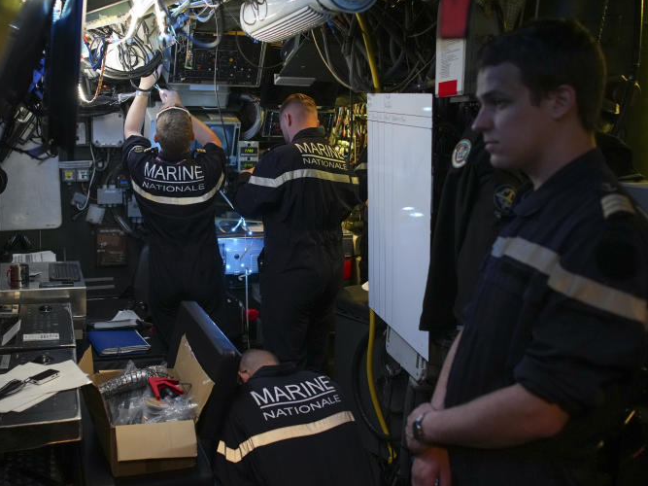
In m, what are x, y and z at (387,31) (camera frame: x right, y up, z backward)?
(0.30, 1.01, -3.03)

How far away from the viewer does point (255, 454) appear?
78.9 inches

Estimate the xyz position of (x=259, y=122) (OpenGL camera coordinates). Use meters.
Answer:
(-0.56, 1.04, -5.42)

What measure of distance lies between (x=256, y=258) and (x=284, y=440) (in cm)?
307

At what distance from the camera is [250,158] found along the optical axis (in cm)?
560

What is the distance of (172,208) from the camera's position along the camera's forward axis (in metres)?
3.99

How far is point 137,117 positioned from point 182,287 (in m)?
1.17

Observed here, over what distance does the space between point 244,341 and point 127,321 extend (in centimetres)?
114

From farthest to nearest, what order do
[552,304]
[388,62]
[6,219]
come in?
1. [6,219]
2. [388,62]
3. [552,304]

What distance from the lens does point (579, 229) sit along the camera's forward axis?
1254 millimetres

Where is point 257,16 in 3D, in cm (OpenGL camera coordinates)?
(-36, 122, -340)

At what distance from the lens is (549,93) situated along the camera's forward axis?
1327mm

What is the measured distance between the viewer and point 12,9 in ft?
1.70

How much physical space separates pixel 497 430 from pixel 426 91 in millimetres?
1800

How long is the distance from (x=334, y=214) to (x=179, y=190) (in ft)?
3.26

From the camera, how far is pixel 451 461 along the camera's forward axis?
1.52 meters

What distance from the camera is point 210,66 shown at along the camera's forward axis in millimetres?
4945

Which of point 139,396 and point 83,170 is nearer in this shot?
point 139,396

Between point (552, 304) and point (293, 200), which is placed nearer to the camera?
point (552, 304)

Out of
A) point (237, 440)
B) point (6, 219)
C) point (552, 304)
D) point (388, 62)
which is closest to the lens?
point (552, 304)

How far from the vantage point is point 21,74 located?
0.96 metres

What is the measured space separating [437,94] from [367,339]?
1.53m

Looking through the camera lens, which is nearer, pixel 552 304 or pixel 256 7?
pixel 552 304
